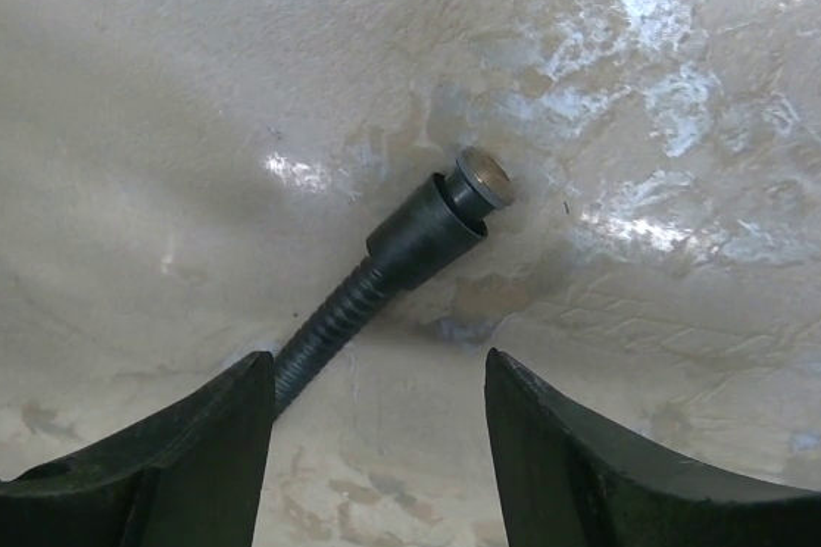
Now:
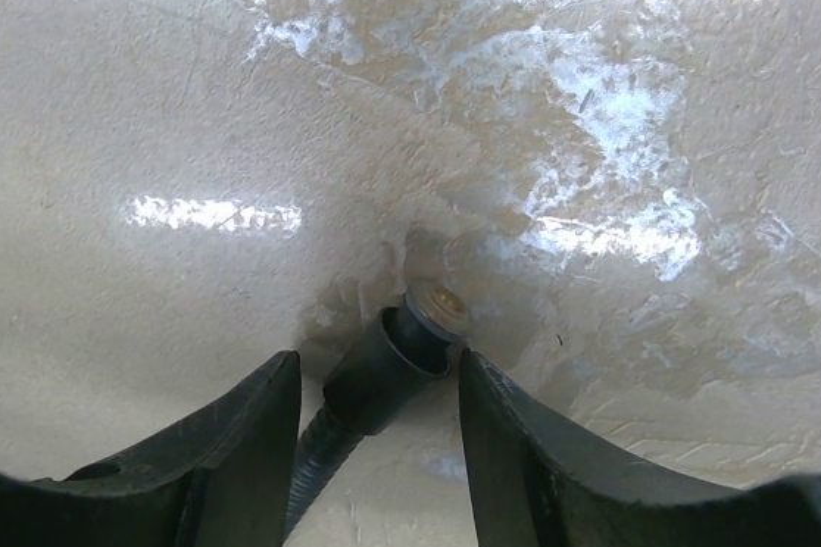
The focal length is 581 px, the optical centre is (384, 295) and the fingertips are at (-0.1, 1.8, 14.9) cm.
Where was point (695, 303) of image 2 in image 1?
[698, 182]
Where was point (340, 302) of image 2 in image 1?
[365, 150]
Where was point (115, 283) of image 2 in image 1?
[156, 112]
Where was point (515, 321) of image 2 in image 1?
[526, 184]
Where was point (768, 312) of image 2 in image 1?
[766, 198]
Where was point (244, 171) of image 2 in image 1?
[290, 8]
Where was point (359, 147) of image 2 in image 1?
out of view
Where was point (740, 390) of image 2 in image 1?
[730, 276]
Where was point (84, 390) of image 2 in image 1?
[116, 220]
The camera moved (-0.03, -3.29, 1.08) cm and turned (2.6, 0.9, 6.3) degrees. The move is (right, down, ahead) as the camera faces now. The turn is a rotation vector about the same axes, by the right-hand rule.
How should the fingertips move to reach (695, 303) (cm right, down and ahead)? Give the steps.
Same point in image 1: (698, 182)
Lens distortion: small
With the camera's turn undone = (698, 182) rotated by (-2.6, -0.9, -6.3) degrees = (671, 177)
Shift in y = 177 - 303 = -126 px
Pixels from centre = 177 - 295 = -118 px
Depth = (focal length * move down - pixels from centre * move ahead) / shift = (581 * (-3.29) - (-118) * 1.08) / (-126) = (-1911.49 - (-127.44)) / (-126) = -1784.05 / (-126) = 14.2 cm
Right of the camera = (x - centre x) * depth / focal length = (695 - 384) * 14.2 / 581 = 7.6 cm
Down from the camera = (y - centre y) * depth / focal length = (303 - 295) * 14.2 / 581 = 0.2 cm
Offset = (right, down, depth) - fingertips = (7.6, 0.2, 14.2) - (-0.1, 1.8, 14.9) = (7.7, -1.6, -0.7) cm
Between the fingers? no
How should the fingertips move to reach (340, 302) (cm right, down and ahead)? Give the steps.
Same point in image 1: (365, 150)
Lens distortion: small
With the camera's turn undone = (365, 150) rotated by (-2.6, -0.9, -6.3) degrees = (342, 181)
Shift in y = 181 - 302 = -121 px
Pixels from centre = 181 - 295 = -114 px
Depth = (focal length * move down - pixels from centre * move ahead) / shift = (581 * (-3.29) - (-114) * 1.08) / (-121) = (-1911.49 - (-123.12)) / (-121) = -1788.37 / (-121) = 14.8 cm
Right of the camera = (x - centre x) * depth / focal length = (340 - 384) * 14.8 / 581 = -1.1 cm
Down from the camera = (y - centre y) * depth / focal length = (302 - 295) * 14.8 / 581 = 0.2 cm
Offset = (right, down, depth) - fingertips = (-1.1, 0.2, 14.8) - (-0.1, 1.8, 14.9) = (-1.0, -1.6, -0.1) cm
Between the fingers? maybe
